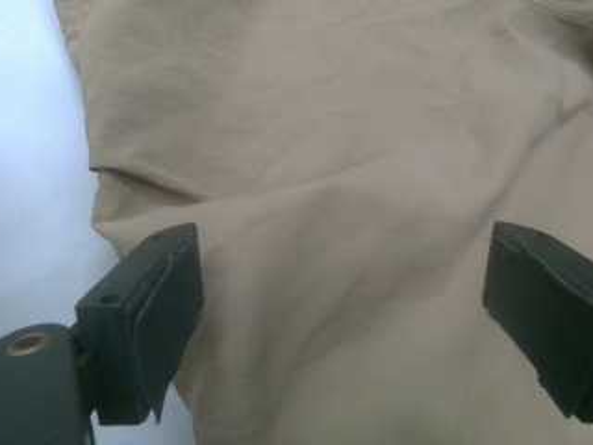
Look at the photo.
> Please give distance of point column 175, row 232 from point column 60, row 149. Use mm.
118 mm.
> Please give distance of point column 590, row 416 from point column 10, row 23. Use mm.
286 mm.
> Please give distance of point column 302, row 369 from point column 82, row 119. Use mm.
152 mm.
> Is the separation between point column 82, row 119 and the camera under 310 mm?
Yes.
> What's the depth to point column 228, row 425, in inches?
4.3 in.
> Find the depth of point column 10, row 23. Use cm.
21.4 cm.
